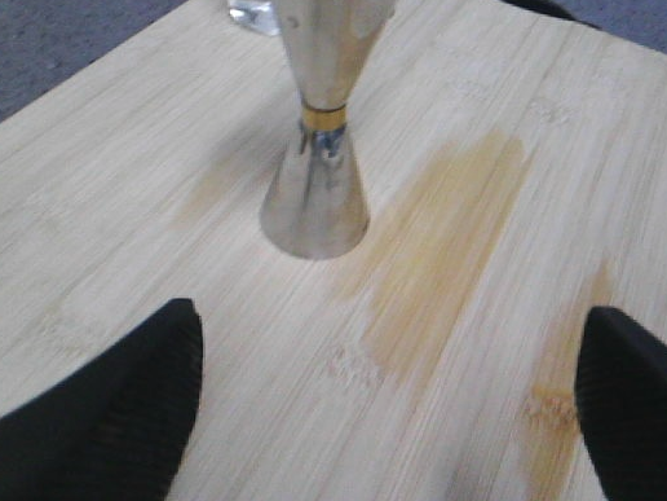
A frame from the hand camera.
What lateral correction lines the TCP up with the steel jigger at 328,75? That's 1.8 centimeters to the left.
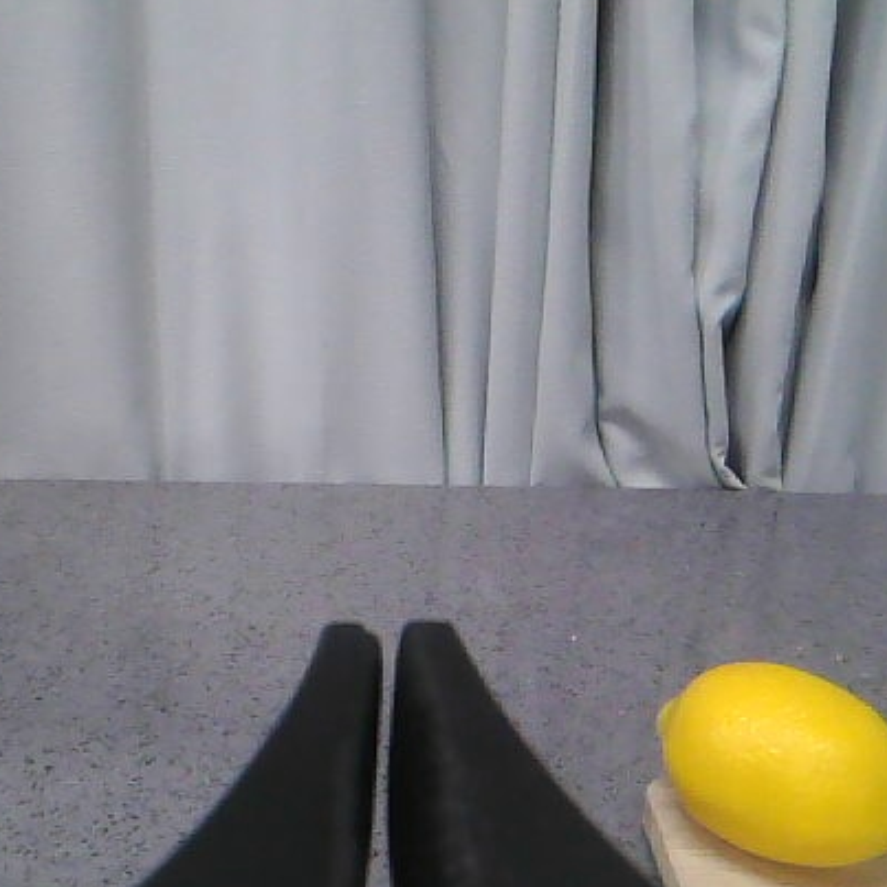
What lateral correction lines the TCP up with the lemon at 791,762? That's 13.7 centimeters to the right.
